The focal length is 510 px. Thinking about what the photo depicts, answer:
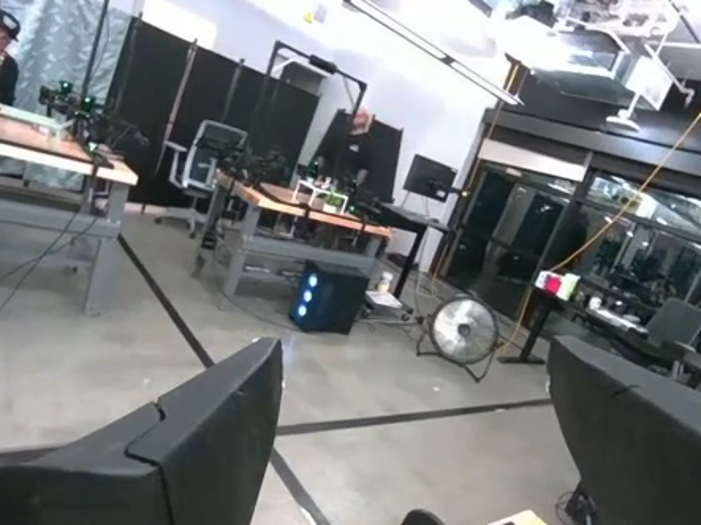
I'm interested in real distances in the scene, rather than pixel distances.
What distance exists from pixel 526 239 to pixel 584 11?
2168mm

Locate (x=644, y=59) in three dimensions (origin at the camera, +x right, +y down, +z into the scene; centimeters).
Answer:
(245.7, -169.7, 417.8)

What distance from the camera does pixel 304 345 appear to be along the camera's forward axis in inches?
141.85

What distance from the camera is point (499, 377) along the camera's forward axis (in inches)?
172.79

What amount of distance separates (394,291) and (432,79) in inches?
88.33

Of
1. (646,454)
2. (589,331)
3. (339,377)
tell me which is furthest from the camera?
(589,331)

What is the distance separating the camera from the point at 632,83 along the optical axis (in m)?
4.209

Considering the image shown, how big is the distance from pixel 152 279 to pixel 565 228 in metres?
3.852

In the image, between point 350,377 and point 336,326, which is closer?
point 350,377

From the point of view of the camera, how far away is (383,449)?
2.656m

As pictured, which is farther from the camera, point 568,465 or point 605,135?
point 605,135

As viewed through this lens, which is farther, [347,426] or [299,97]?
[299,97]

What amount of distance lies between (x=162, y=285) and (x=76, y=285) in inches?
23.71

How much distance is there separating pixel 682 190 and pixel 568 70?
4.920ft

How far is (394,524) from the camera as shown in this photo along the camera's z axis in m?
2.117

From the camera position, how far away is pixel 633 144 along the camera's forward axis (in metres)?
4.774

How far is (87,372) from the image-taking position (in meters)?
2.410

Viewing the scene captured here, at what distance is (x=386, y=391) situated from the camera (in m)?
3.349

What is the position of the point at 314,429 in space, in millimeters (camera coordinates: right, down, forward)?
(-186, 862, 2631)

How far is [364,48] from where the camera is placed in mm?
4999

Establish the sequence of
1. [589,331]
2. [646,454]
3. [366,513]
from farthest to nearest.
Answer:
[589,331] → [366,513] → [646,454]

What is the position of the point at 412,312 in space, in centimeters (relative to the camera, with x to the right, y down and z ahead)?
(60.8, 48.9, 499.2)

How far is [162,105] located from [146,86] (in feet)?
0.600
